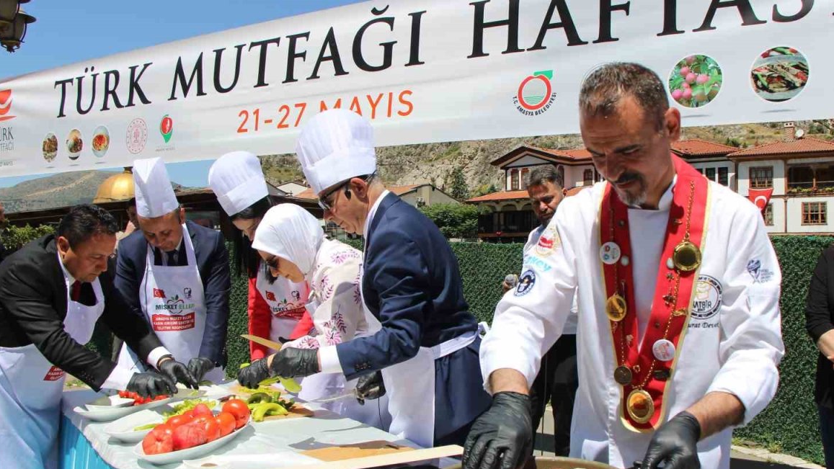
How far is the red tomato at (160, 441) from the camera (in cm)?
221.7
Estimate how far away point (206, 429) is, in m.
2.27
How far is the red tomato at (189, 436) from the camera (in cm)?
222.1
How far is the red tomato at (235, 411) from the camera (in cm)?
247.1
